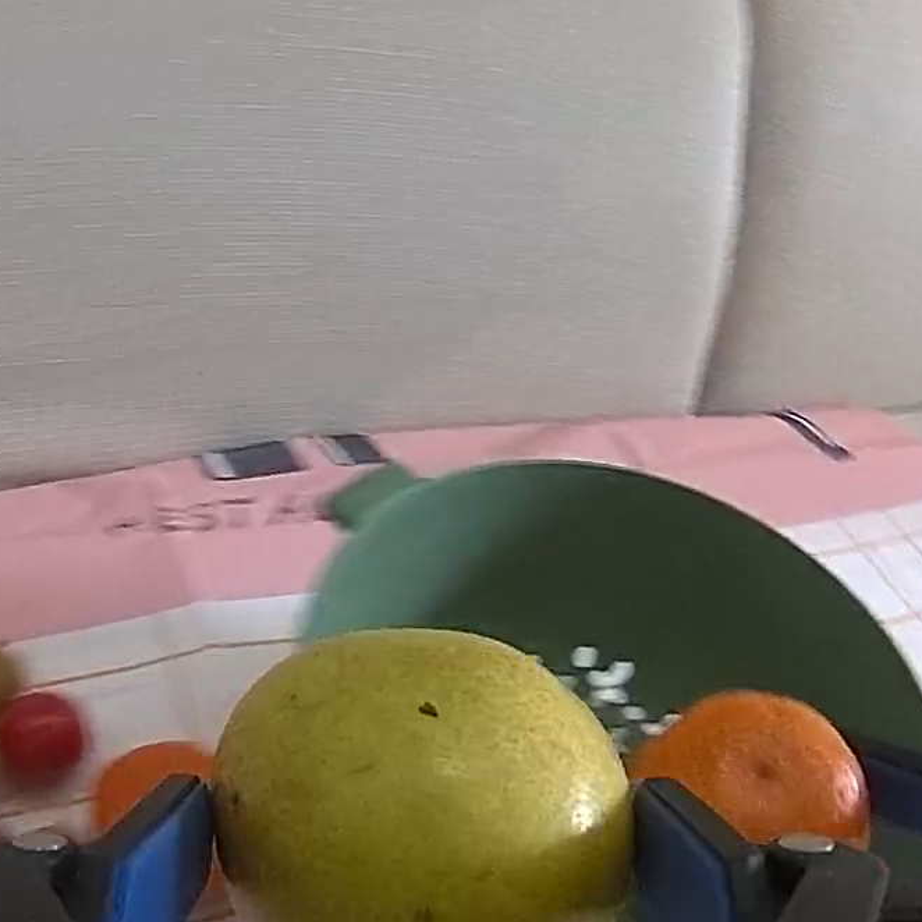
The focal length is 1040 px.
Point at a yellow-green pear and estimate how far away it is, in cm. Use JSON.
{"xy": [422, 829], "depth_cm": 12.0}
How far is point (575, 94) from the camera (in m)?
0.461
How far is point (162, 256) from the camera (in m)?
0.412
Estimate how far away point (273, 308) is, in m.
0.444
